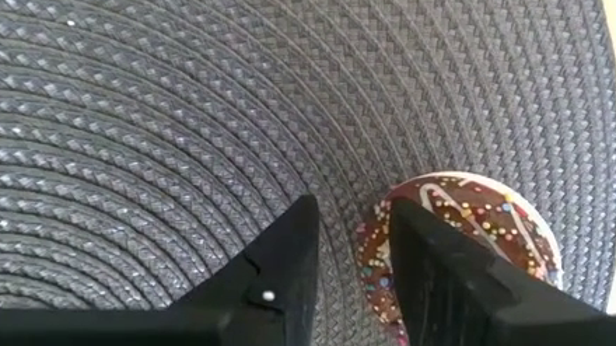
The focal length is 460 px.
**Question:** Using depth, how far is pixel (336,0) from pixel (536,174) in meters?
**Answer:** 0.074

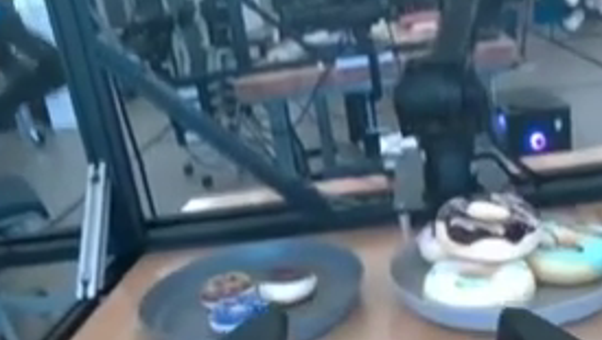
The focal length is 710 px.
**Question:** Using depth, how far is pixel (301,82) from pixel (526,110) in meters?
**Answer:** 1.070

